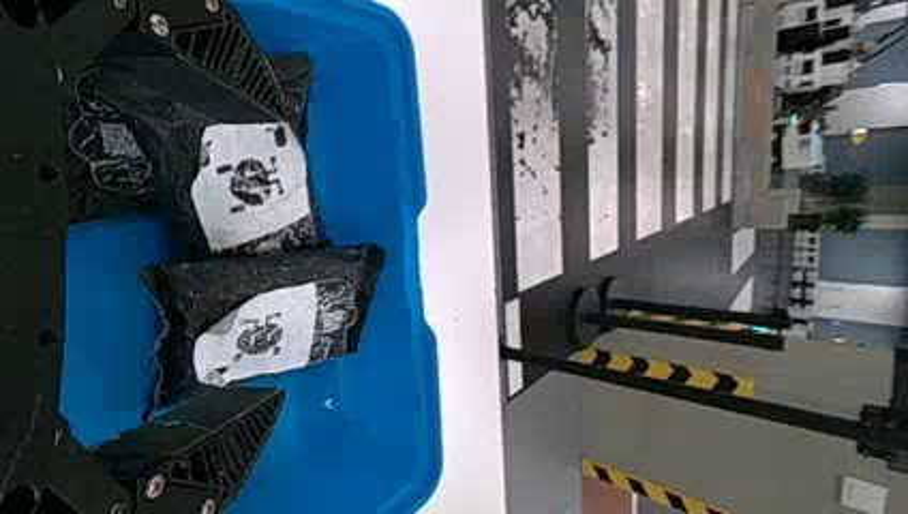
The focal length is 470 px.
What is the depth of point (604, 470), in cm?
249.2
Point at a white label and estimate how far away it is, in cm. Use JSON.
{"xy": [251, 191], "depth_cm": 22.8}
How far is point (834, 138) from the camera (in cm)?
889.8
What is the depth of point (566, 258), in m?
2.291
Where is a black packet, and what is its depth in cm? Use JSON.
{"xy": [202, 290], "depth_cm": 22.3}
